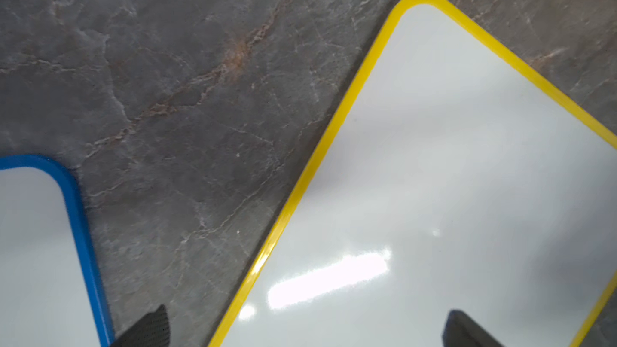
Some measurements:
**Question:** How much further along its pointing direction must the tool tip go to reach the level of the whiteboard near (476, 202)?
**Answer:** Something like 8.1 centimeters.

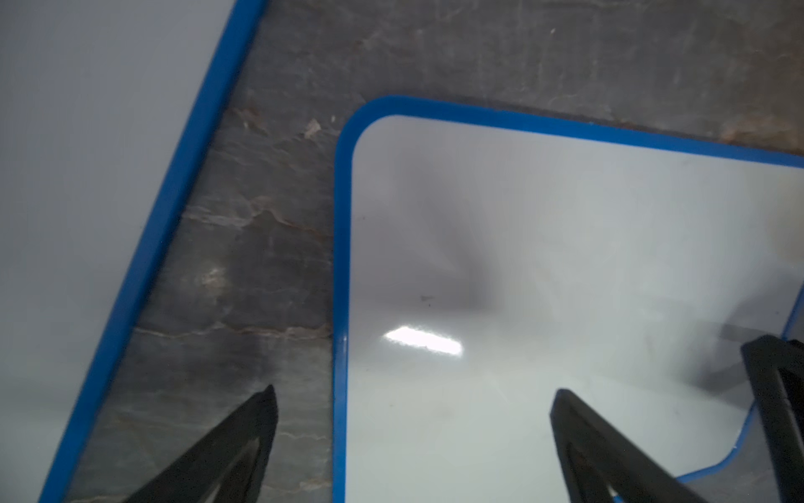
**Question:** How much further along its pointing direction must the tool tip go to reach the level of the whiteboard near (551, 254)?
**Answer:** Something like 5.0 centimeters.

